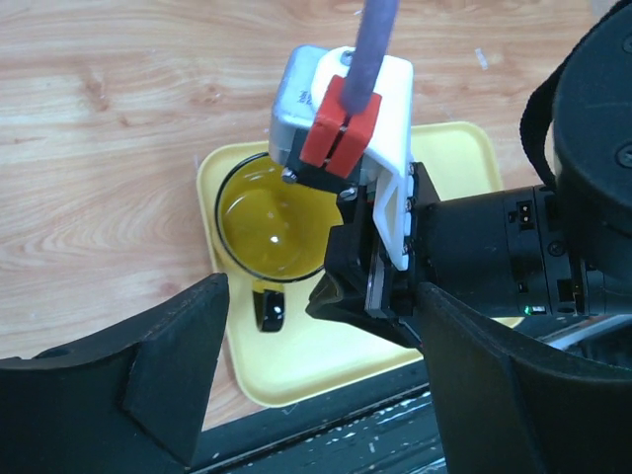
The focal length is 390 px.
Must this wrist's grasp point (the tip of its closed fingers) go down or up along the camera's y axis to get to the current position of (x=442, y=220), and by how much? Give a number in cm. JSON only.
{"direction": "up", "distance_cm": 2.7}

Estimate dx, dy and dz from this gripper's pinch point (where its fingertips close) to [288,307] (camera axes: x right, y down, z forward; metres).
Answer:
(-0.028, 0.039, 0.185)

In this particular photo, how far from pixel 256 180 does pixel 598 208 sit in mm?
258

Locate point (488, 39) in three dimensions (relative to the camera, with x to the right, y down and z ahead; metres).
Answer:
(0.196, -0.237, 0.449)

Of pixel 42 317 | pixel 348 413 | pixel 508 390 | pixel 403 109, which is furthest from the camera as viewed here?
pixel 348 413

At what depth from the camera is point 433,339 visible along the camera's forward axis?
12.5 centimetres

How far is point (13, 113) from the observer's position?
0.288 m

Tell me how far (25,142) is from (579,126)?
13.81 inches

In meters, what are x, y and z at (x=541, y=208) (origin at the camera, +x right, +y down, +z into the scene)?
(0.084, -0.012, 0.146)

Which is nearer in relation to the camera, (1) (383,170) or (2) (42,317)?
(1) (383,170)

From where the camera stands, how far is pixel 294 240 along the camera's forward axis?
331mm

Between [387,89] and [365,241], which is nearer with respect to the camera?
[387,89]

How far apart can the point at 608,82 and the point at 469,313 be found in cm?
6.4

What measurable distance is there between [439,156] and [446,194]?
4.0 centimetres

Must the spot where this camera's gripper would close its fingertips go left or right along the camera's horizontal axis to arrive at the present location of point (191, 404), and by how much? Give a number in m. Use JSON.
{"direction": "left", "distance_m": 0.037}

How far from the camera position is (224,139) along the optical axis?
1.106 feet

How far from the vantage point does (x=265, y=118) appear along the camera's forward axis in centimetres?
35.1

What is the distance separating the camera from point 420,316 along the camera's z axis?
0.142 m

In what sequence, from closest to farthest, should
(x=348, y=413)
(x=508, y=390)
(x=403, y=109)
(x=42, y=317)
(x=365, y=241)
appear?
(x=508, y=390) → (x=403, y=109) → (x=365, y=241) → (x=42, y=317) → (x=348, y=413)

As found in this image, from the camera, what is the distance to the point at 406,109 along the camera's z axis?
124 millimetres

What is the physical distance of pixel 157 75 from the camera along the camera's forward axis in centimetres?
32.5

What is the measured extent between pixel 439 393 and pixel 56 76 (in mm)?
353

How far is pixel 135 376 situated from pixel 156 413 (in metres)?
0.016

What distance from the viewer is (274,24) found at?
365mm

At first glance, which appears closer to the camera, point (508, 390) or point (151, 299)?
point (508, 390)

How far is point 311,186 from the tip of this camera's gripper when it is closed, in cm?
4.0

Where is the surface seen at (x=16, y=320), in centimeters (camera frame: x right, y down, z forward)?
(-21.9, 5.7, 27.3)
